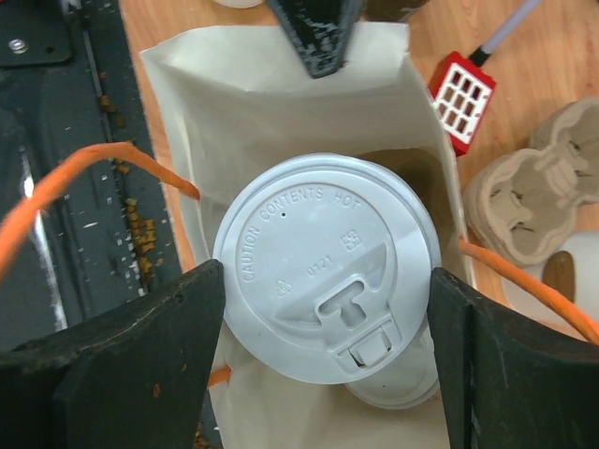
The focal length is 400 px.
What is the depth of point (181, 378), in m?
0.11
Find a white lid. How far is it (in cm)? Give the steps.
Pixel: (327, 247)
Edge pixels: (291, 377), (355, 158)
Apparent span = sqrt((355 - 291)**2 + (377 - 158)**2) = 228 px
True span ~ 8.2 cm
Distance = focal length * true span / apparent span = 400 * 8.2 / 228 = 14.4 cm
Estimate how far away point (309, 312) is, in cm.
14.6
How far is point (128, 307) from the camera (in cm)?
10.0
